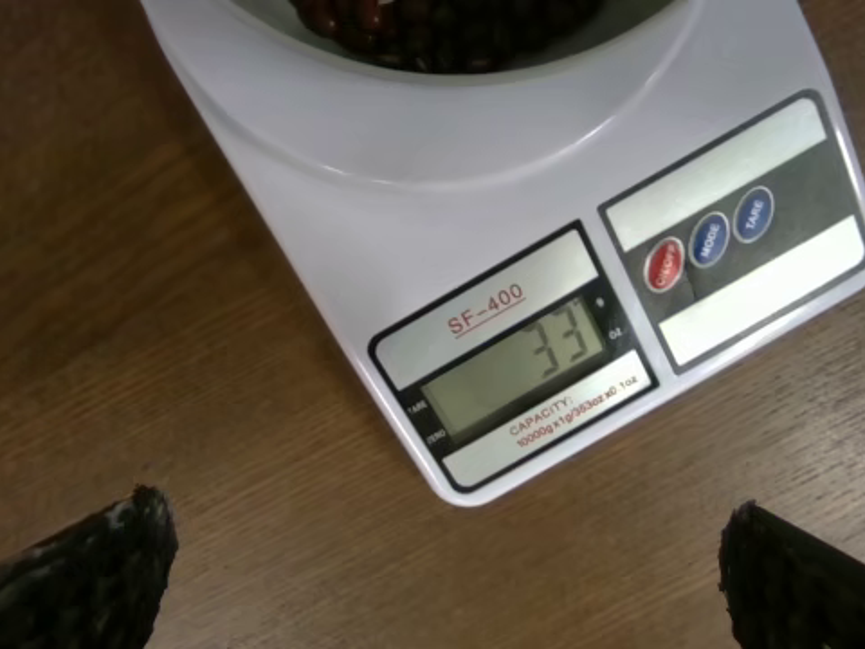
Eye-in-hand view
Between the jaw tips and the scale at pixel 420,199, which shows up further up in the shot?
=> the scale at pixel 420,199
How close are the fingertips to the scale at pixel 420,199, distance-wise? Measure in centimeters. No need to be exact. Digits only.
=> 9
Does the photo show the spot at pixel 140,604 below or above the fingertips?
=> below
